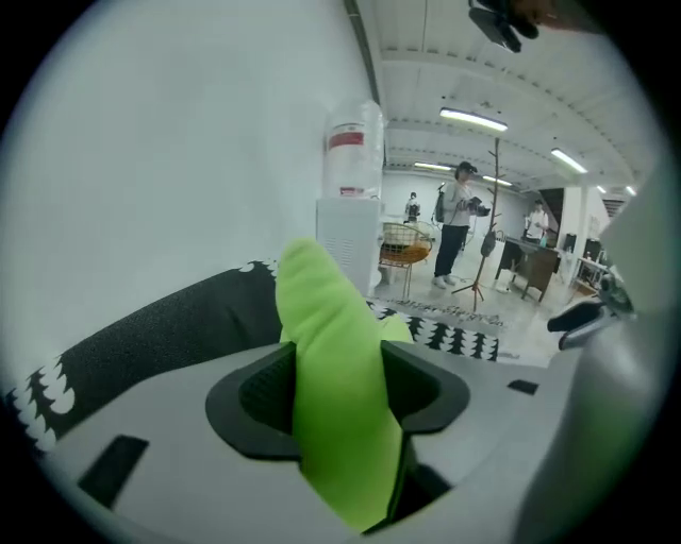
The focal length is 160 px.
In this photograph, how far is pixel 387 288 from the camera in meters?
1.793

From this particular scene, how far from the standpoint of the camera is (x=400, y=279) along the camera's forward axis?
2.039 m

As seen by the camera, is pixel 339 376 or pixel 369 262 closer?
pixel 339 376

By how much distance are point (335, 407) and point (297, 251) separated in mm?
104

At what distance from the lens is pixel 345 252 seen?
0.748 meters

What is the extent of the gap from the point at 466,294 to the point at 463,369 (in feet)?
7.245

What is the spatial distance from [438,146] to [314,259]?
5.391m

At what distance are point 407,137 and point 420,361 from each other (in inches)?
195.69

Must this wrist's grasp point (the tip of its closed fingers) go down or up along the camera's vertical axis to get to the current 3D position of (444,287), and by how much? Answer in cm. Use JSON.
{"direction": "down", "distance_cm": 23.1}

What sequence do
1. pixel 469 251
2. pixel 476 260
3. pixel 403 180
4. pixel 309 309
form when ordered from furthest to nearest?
pixel 403 180, pixel 469 251, pixel 476 260, pixel 309 309

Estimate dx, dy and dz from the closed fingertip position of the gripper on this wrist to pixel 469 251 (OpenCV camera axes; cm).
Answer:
(357.2, -45.4, 377.7)

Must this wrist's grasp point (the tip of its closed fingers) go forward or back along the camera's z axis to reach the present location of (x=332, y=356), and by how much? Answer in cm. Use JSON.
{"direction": "back", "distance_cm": 2.1}

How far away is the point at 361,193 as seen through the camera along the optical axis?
2.306 feet

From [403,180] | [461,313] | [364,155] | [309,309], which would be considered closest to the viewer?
[309,309]

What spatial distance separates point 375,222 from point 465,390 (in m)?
0.673

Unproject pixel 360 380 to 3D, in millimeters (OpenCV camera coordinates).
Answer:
(10, 71, 86)

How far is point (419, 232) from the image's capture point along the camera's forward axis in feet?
3.342

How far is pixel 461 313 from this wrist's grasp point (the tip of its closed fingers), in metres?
0.452

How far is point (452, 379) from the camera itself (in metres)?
0.058

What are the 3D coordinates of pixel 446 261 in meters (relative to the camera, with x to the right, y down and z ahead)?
(1.407, -0.048, 1.989)

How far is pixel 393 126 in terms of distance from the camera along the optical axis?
9.825 feet

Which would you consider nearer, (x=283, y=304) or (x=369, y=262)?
(x=283, y=304)

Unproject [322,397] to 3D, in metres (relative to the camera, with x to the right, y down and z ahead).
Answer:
(-0.012, 0.082, 0.083)

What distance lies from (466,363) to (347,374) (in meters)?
0.066

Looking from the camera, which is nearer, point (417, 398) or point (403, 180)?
point (417, 398)

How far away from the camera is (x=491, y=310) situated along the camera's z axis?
1.341 meters

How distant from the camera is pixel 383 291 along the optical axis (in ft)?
5.614
